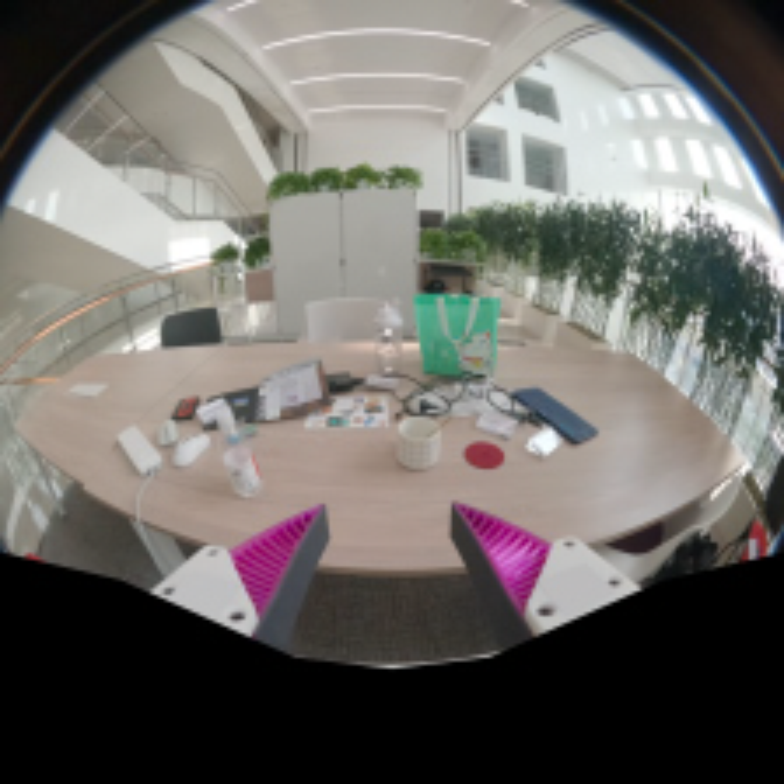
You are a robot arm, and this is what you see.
For the green bag, the width is 0.24 m.
Depth-wise, of the pale wooden tabletop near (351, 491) and the green bag, the nearer is the pale wooden tabletop.
In camera coordinates, the white cup has a depth of 0.58 m.
